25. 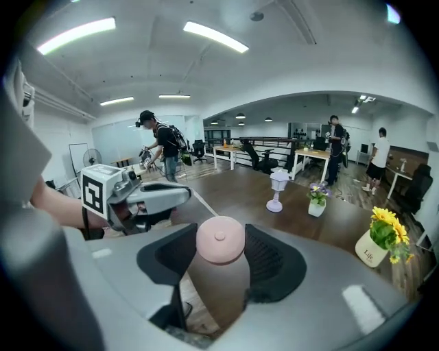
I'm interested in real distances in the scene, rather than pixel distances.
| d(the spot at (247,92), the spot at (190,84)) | 241 centimetres. |
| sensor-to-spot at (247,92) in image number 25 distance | 271 centimetres. |
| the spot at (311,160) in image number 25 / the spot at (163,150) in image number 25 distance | 445 centimetres. |
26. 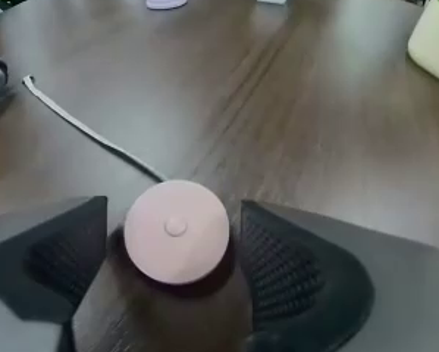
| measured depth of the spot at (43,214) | 6 centimetres. |
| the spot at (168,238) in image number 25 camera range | 6 centimetres. |
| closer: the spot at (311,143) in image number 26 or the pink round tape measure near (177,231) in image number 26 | The pink round tape measure near (177,231) in image number 26. |
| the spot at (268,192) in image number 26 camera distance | 14 centimetres. |
